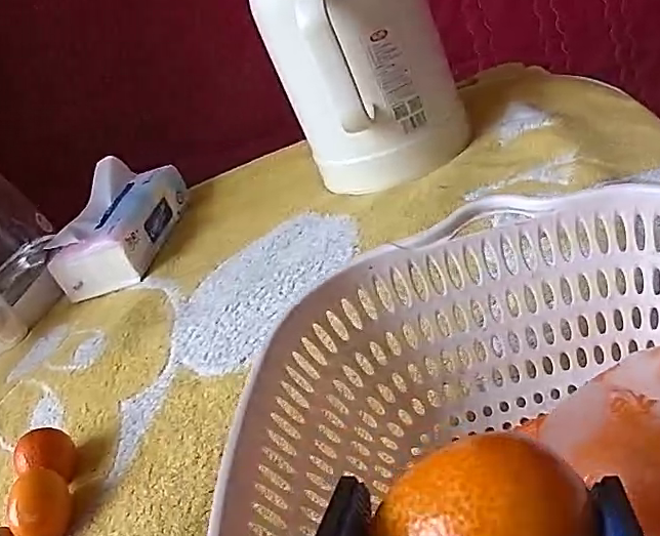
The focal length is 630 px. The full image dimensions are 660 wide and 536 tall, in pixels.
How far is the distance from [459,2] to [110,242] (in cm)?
63.8

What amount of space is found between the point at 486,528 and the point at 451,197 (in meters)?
0.32

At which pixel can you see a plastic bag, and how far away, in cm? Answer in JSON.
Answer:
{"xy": [646, 435], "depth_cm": 14.2}

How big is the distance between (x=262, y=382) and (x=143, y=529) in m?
0.13

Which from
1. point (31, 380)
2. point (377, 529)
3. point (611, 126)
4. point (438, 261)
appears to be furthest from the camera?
point (31, 380)

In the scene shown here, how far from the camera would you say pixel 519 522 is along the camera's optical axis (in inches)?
3.75

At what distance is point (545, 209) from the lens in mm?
213

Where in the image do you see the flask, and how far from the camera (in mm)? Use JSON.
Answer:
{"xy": [348, 25], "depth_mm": 399}

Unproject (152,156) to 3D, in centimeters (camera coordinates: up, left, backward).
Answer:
(20.0, 32.1, -108.2)

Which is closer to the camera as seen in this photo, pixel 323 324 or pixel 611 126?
pixel 323 324

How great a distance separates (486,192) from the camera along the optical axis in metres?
0.39

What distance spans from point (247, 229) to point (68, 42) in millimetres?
785

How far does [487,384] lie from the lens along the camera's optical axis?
236 millimetres

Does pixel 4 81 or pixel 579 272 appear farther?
pixel 4 81

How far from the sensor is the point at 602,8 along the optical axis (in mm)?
811

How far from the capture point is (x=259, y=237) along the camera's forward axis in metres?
0.48

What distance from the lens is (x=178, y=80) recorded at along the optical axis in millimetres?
1019

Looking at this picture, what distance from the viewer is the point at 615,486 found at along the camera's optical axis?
0.336 feet

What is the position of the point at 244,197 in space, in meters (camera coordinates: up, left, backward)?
(0.063, 0.078, -0.559)
